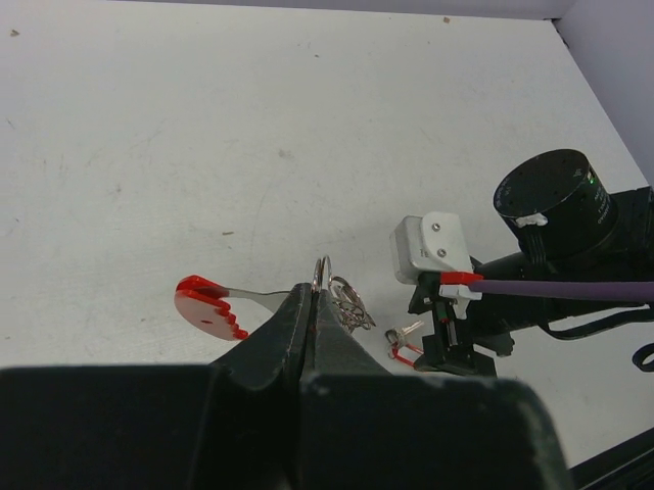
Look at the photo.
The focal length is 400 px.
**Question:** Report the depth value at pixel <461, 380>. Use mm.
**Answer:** 33 mm

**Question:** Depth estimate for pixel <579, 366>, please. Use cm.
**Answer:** 50.1 cm

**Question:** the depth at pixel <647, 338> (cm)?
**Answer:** 54.9 cm

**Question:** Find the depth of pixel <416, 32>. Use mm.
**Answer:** 663 mm

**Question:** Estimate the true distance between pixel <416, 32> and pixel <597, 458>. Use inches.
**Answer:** 26.0 in

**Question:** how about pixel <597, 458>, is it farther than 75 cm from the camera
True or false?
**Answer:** false

